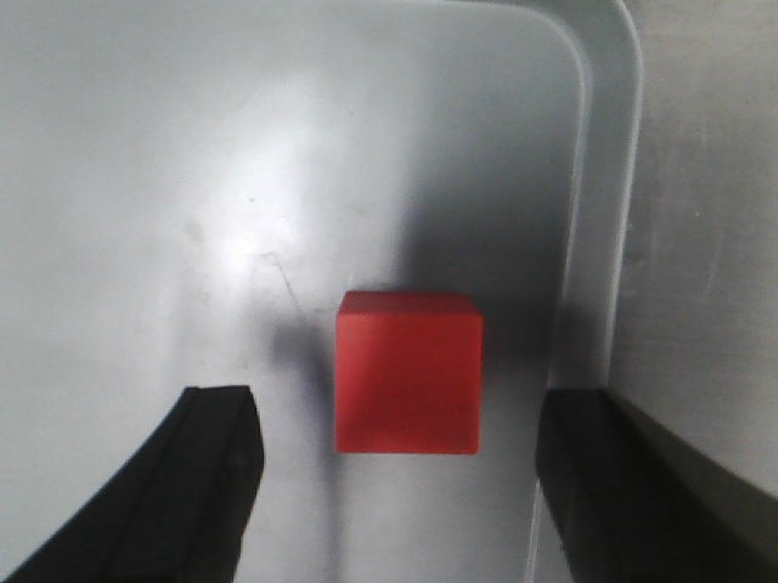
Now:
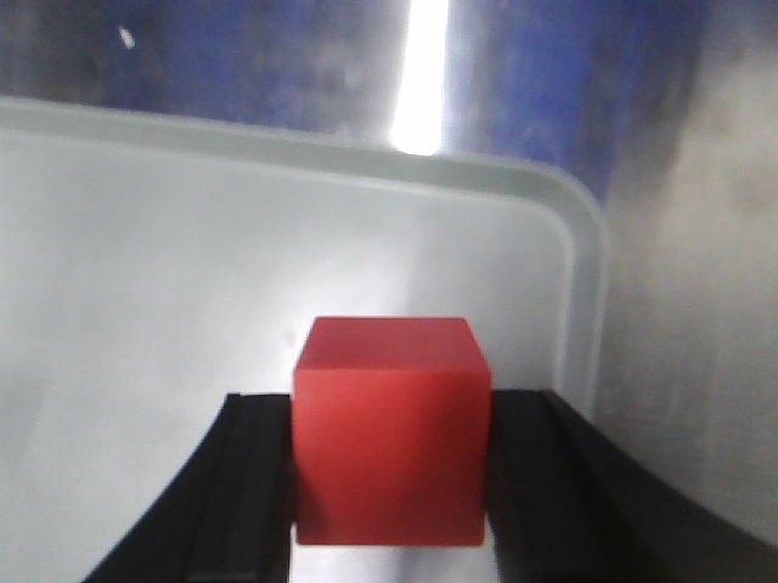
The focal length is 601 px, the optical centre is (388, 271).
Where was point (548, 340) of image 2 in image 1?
[554, 207]
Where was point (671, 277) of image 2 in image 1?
[723, 104]
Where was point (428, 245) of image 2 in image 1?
[380, 80]
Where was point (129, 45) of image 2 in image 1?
out of view
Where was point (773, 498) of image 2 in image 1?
out of view
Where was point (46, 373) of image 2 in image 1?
out of view
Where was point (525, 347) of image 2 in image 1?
[523, 220]
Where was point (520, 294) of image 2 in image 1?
[515, 145]
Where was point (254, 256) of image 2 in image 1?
[122, 114]
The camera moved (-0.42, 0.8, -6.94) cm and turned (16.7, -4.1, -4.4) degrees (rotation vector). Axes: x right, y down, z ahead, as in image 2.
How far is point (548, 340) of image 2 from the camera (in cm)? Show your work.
Match in image 1: (554, 207)
Lens distortion: small
With the camera's turn undone = (554, 207) rotated by (-16.7, 4.1, 4.4) degrees = (602, 399)
Shift in y = 399 - 340 = 59 px
Pixels from centre = 399 - 271 = 128 px
Depth = (focal length · move down - pixels from centre · move ahead) / shift = (601 · 0.8 - 128 · (-6.94)) / 59 = (480.8 - (-888.32)) / 59 = 1369.12 / 59 = 23.2 cm
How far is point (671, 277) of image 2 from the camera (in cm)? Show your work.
Match in image 1: (723, 104)
Lens distortion: small
With the camera's turn undone = (723, 104) rotated by (-16.7, 4.1, 4.4) degrees = (775, 308)
Shift in x = 775 - 671 = 104 px
Pixels from centre = 775 - 388 = 387 px
Depth = (focal length · move right - pixels from centre · move ahead) / shift = (601 · (-0.42) - 387 · (-6.94)) / 104 = (-252.42 - (-2685.78)) / 104 = 2433.36 / 104 = 23.4 cm
